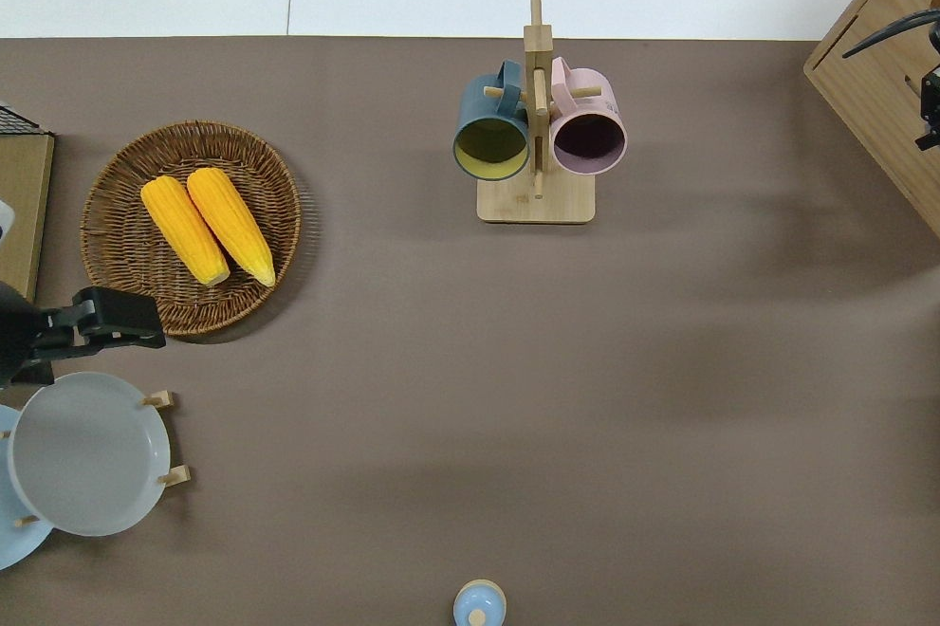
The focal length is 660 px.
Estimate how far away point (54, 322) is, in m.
0.426
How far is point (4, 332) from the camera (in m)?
0.384
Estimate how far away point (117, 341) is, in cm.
46.9
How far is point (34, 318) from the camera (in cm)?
40.9
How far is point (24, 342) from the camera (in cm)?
39.9
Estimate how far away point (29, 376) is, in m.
0.496
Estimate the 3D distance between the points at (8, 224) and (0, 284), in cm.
7.0
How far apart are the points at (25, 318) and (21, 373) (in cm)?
12.4
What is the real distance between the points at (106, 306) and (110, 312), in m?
0.004
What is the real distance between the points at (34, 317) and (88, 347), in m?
0.049
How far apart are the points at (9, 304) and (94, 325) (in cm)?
4.4
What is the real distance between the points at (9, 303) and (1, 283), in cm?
2.0
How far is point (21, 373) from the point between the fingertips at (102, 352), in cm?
5.1
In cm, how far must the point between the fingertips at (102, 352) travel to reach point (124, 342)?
6.9
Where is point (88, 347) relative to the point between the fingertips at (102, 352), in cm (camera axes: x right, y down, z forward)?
3.8, -1.0, -6.9
